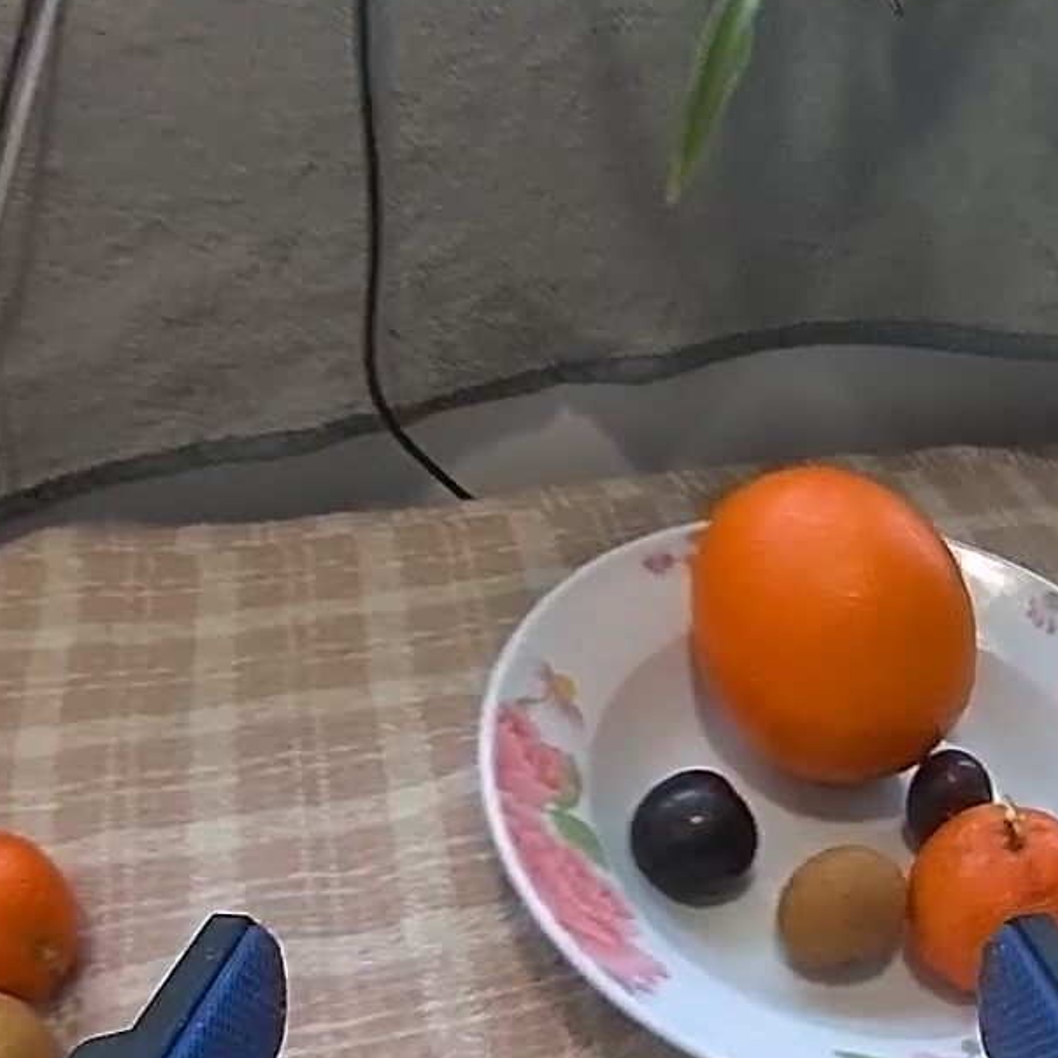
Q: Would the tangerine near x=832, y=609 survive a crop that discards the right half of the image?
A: no
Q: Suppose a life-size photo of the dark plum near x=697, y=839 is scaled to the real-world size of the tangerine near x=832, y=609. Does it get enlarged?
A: yes
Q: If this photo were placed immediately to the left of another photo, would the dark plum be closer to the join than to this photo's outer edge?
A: yes
